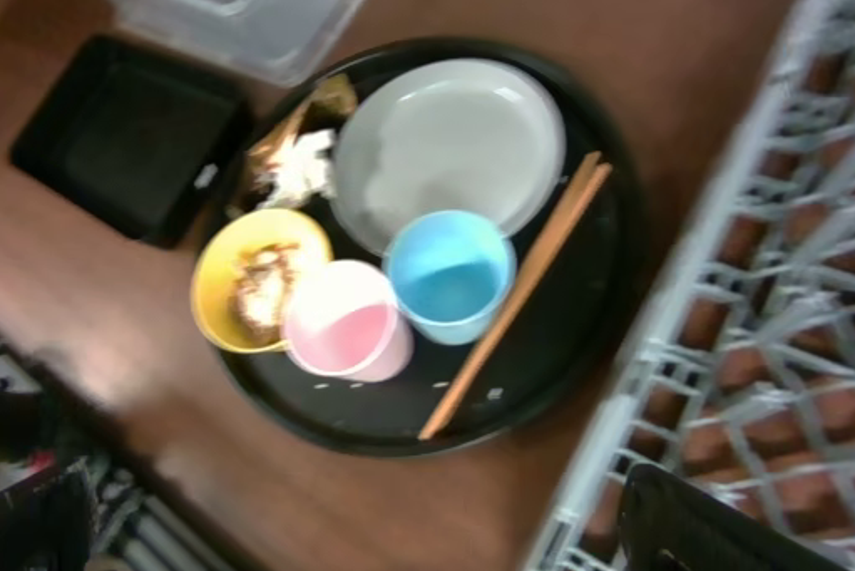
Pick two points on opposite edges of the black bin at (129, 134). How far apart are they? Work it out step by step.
Actual size ≈ 19.7 cm
Edges: (84, 209), (181, 61)
Size in the image = √((181 − 84)² + (209 − 61)²) = 177 px
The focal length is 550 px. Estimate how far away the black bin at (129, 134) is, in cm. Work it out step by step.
Distance from the camera = focal length × actual size / size in the image = 550 × 19.7 / 177 = 61.2 cm
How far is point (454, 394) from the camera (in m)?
0.385
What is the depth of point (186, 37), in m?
0.609
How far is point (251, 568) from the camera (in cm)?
40.7
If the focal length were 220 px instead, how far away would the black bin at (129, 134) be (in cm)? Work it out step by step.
Distance from the camera = focal length × actual size / size in the image = 220 × 19.7 / 177 = 24.5 cm
